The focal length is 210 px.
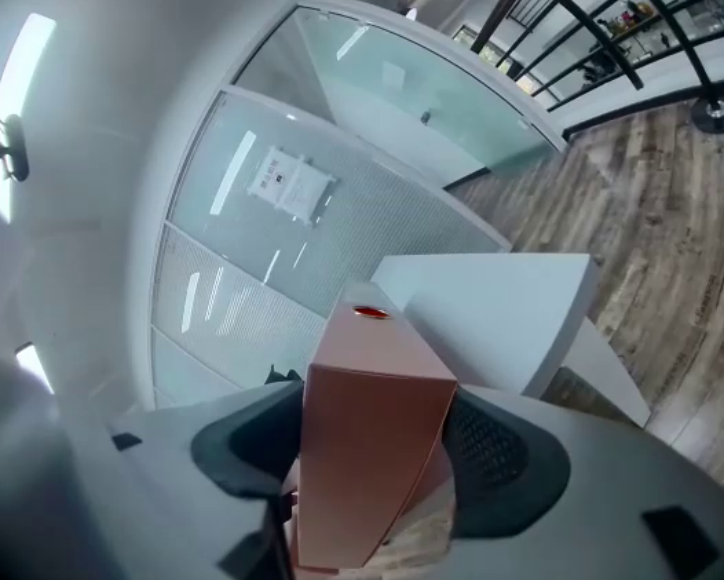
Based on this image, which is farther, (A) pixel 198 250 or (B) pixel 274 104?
(A) pixel 198 250

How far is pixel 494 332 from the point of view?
0.534 ft

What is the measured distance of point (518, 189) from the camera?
54.22 inches

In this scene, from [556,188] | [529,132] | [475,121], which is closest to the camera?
[556,188]

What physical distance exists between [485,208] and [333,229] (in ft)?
5.105

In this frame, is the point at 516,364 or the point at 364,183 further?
the point at 364,183

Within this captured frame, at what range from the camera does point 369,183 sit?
119.6cm

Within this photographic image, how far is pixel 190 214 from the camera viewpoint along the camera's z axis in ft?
4.198

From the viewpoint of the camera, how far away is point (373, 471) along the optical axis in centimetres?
8.0

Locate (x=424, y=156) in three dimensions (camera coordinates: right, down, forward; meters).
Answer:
(0.853, -1.846, 2.489)

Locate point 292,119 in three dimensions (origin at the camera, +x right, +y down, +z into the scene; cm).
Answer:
(-45.9, -109.0, 107.3)

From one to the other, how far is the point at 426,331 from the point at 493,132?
2.041m

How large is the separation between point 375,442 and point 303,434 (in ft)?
0.101

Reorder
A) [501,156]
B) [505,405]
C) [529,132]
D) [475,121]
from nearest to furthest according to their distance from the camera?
[505,405] → [529,132] → [475,121] → [501,156]

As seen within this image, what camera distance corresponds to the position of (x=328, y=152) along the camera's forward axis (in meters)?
1.141

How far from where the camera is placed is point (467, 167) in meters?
2.140

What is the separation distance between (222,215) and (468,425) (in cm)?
169.0

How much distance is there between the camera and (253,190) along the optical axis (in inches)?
47.80

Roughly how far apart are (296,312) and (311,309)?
0.115 metres

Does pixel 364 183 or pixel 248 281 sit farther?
pixel 248 281

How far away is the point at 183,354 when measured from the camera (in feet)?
5.544

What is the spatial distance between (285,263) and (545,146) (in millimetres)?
2161

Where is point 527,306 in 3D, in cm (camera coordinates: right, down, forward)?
(13.3, 1.4, 14.0)
